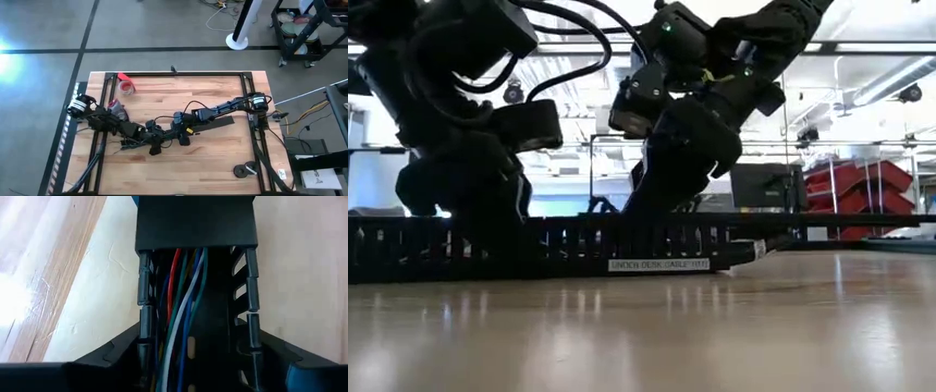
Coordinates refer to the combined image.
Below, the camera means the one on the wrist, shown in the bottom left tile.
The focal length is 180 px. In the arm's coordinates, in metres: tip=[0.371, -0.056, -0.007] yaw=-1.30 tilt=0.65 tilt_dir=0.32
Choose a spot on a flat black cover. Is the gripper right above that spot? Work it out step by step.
Flat black cover: pixel (196, 223)
Where the gripper would land: (191, 326)
Gap right in the image ≈ 0.002 m
Gap up in the image ≈ 0.044 m
Image right, in the arm's axes = (cos(yaw), sin(yaw)) = (cos(-1.30), sin(-1.30)) = (0.267, -0.964)
Image up, in the arm's axes = (-sin(yaw), cos(yaw)) = (0.964, 0.267)
Move = gap right × image right + gap up × image up = 0.002 × (0.267, -0.964) + 0.044 × (0.964, 0.267) = (0.043, 0.010) m
Target = tip + move = (0.371, -0.056) + (0.043, 0.010) = (0.414, -0.046) m
Length of the move = √(0.043² + 0.010²) = 0.044 m
Lined up (within 0.02 m)? 0.044 ≥ 0.02, so no
